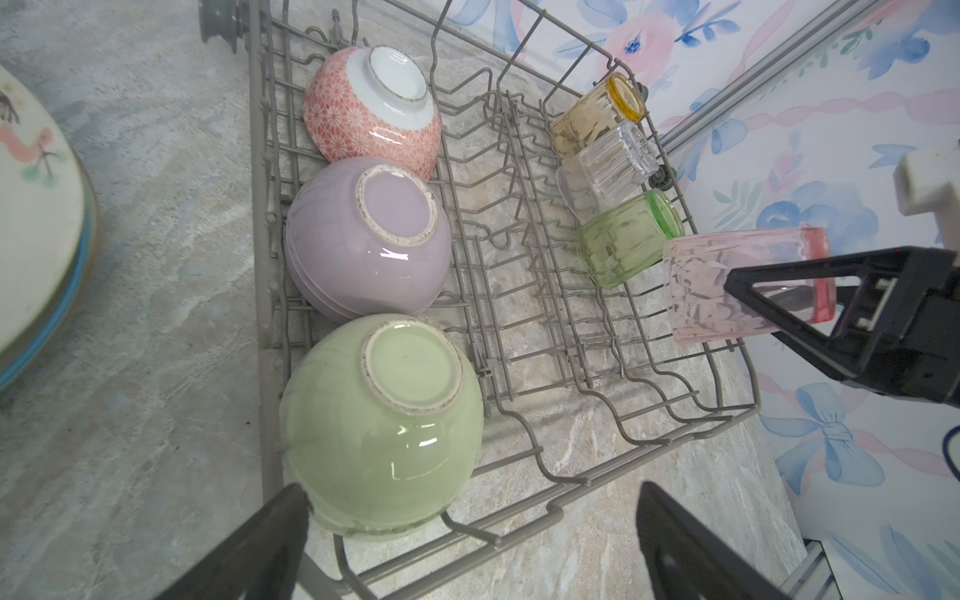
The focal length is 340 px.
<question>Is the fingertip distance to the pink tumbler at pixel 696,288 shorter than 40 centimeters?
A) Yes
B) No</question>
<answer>A) Yes</answer>
